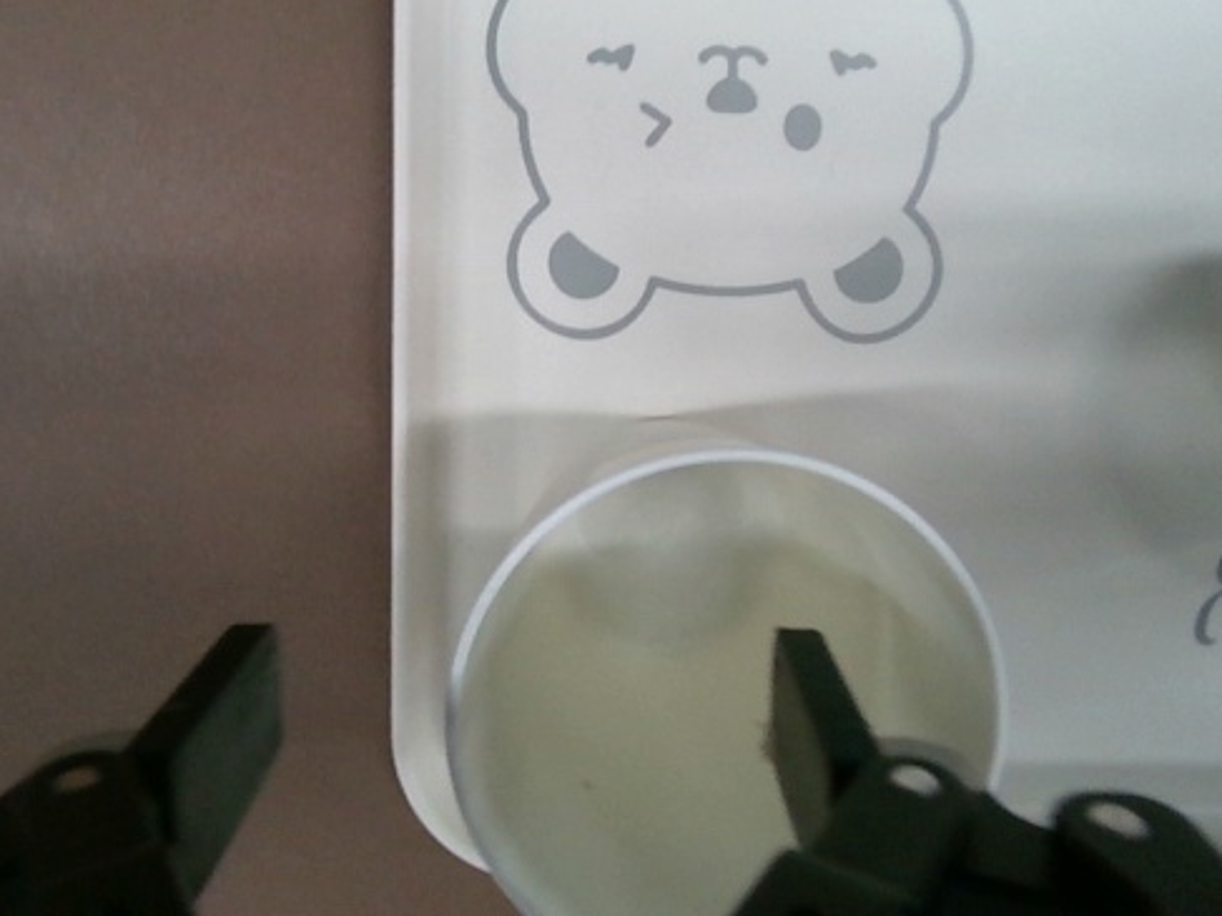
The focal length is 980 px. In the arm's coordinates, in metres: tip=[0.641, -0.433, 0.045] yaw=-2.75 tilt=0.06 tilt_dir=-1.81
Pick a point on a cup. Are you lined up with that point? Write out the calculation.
Cup: pixel (613, 776)
Spot straight below the gripper: (524, 692)
Error right in the image ≈ 0.015 m
Error up in the image ≈ -0.016 m
Image right, in the arm's axes = (cos(yaw), sin(yaw)) = (cos(-2.75), sin(-2.75)) = (-0.924, -0.382)
Image up, in the arm's axes = (-sin(yaw), cos(yaw)) = (0.382, -0.924)
Move = error right * image right + error up * image up = 0.015 * (-0.924, -0.382) + (-0.016) * (0.382, -0.924) = (-0.020, 0.009) m
Goal = tip + move = (0.641, -0.433) + (-0.020, 0.009) = (0.621, -0.424) m
Distance to move = sqrt((-0.020)^2 + 0.009^2) = 0.022 m
Lined up (within 0.02 m)? 0.022 >= 0.02, so no
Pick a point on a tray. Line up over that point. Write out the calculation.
Tray: pixel (919, 161)
Spot straight below the gripper: (524, 692)
Error right in the image ≈ 0.086 m
Error up in the image ≈ 0.094 m
Image right, in the arm's axes = (cos(yaw), sin(yaw)) = (cos(-2.75), sin(-2.75)) = (-0.924, -0.382)
Image up, in the arm's axes = (-sin(yaw), cos(yaw)) = (0.382, -0.924)
Move = error right * image right + error up * image up = 0.086 * (-0.924, -0.382) + 0.094 * (0.382, -0.924) = (-0.044, -0.120) m
Goal = tip + move = (0.641, -0.433) + (-0.044, -0.120) = (0.597, -0.553) m
Distance to move = sqrt((-0.044)^2 + (-0.120)^2) = 0.128 m
Lined up already (within 0.02 m)? 0.128 >= 0.02, so no
